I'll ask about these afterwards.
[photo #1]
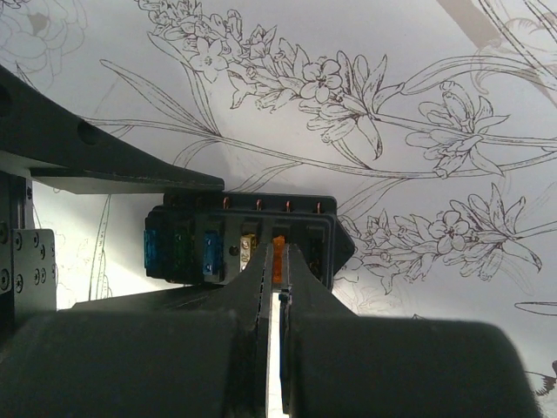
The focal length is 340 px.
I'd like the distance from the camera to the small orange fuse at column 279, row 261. 12.4 centimetres
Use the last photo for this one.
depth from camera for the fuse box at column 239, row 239 16.5 centimetres
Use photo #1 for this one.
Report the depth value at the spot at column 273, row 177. 18.5 centimetres
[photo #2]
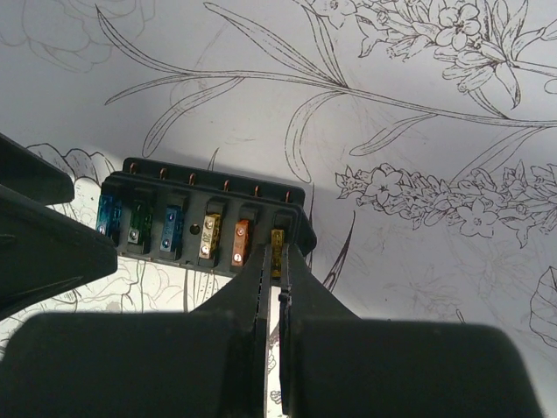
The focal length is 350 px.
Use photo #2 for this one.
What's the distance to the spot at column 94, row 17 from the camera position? 17.6 centimetres
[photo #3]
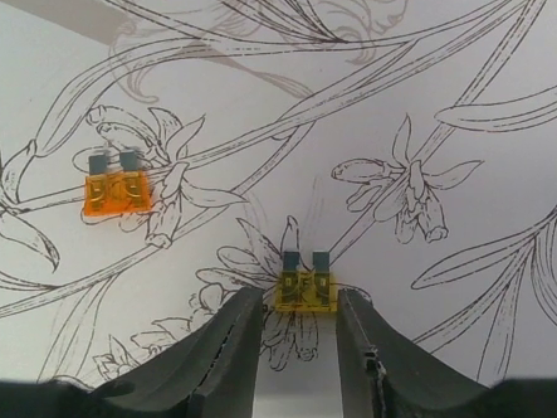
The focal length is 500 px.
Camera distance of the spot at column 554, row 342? 15.1 centimetres
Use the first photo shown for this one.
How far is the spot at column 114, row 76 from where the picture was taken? 19.3 centimetres
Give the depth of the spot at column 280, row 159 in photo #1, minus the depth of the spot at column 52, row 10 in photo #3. 2.8 centimetres
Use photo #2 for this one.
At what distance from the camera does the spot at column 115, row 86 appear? 17.9 centimetres
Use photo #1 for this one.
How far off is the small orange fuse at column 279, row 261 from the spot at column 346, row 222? 6.8 centimetres
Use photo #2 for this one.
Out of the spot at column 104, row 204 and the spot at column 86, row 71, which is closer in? The spot at column 104, row 204
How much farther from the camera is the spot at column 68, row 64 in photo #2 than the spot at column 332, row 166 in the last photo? 2.7 centimetres
